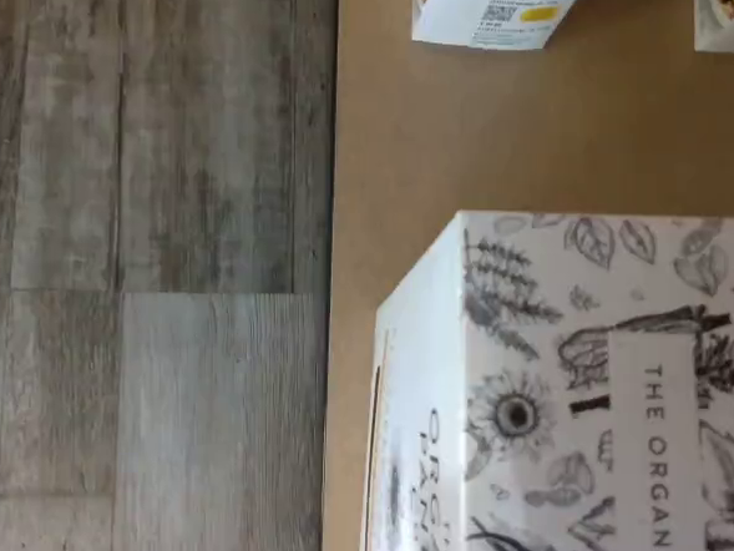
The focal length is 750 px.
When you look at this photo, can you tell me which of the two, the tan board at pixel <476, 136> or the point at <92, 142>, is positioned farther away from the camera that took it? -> The point at <92, 142>.
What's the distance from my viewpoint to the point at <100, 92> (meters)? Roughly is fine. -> 0.39 m.
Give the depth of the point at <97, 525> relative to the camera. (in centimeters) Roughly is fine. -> 36 cm.
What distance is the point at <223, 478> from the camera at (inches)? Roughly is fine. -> 14 in.
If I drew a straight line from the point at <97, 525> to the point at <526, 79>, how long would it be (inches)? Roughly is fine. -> 11 in.
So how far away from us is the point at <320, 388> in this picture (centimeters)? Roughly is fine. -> 38 cm.
